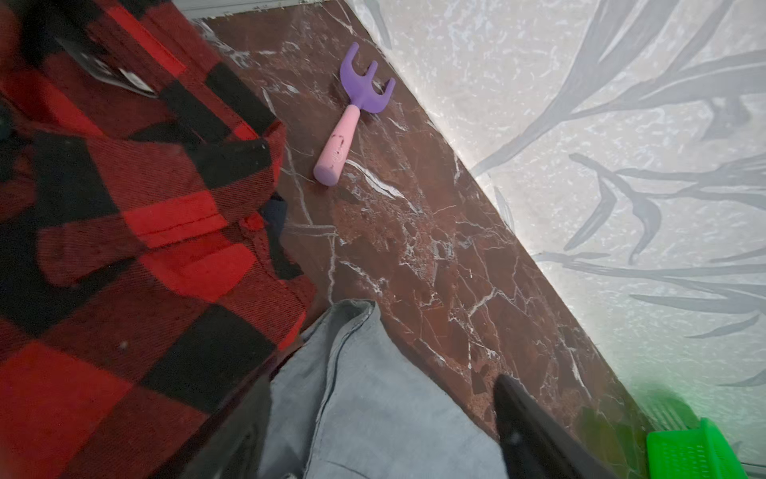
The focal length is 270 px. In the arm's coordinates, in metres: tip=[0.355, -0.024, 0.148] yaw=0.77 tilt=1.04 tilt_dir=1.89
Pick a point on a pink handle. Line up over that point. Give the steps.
Pink handle: pixel (328, 168)
Going straight down, the gripper lands at: (266, 382)
Offset right in the picture ≈ 0.023 m
Offset up in the picture ≈ 0.171 m
Picture right, in the arm's axes = (cos(yaw), sin(yaw)) = (cos(0.77), sin(0.77)) = (0.718, 0.696)
Picture up, in the arm's axes = (-sin(yaw), cos(yaw)) = (-0.696, 0.718)
Move = offset right * picture right + offset up * picture up = 0.023 * (0.718, 0.696) + 0.171 * (-0.696, 0.718) = (-0.103, 0.139) m
Target = tip + move = (0.355, -0.024) + (-0.103, 0.139) = (0.252, 0.115) m
Length of the move = sqrt((-0.103)^2 + 0.139^2) = 0.173 m
Lined up already (within 0.02 m)? 0.173 >= 0.02, so no
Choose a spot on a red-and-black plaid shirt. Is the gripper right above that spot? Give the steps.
Red-and-black plaid shirt: pixel (155, 293)
Going straight down, the gripper lands at: (266, 382)
Offset right in the picture ≈ -0.073 m
Offset up in the picture ≈ 0.037 m
Picture right, in the arm's axes = (cos(yaw), sin(yaw)) = (cos(0.77), sin(0.77)) = (0.718, 0.696)
Picture up, in the arm's axes = (-sin(yaw), cos(yaw)) = (-0.696, 0.718)
Move = offset right * picture right + offset up * picture up = -0.073 * (0.718, 0.696) + 0.037 * (-0.696, 0.718) = (-0.078, -0.024) m
Target = tip + move = (0.355, -0.024) + (-0.078, -0.024) = (0.277, -0.048) m
Length of the move = sqrt((-0.078)^2 + (-0.024)^2) = 0.082 m
Lined up (within 0.02 m)? 0.082 >= 0.02, so no
